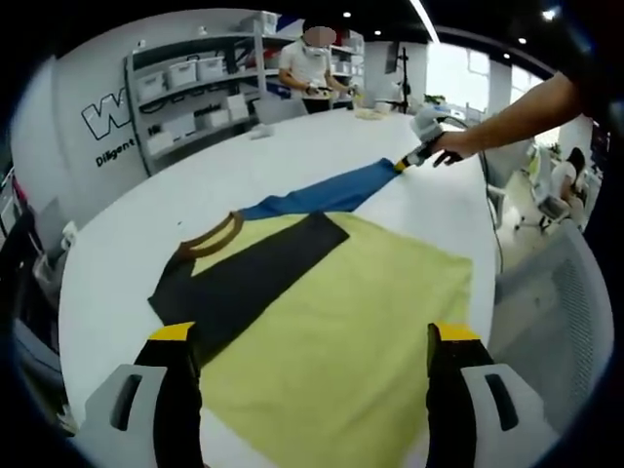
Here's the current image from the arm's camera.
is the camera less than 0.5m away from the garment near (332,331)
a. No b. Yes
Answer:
b
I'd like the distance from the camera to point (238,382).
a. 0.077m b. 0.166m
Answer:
b
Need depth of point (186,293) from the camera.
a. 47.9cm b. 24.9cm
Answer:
b
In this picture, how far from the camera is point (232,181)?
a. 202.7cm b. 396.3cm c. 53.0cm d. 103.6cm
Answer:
c
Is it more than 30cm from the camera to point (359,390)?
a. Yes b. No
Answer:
b
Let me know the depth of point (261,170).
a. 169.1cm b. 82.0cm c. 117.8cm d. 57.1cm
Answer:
d
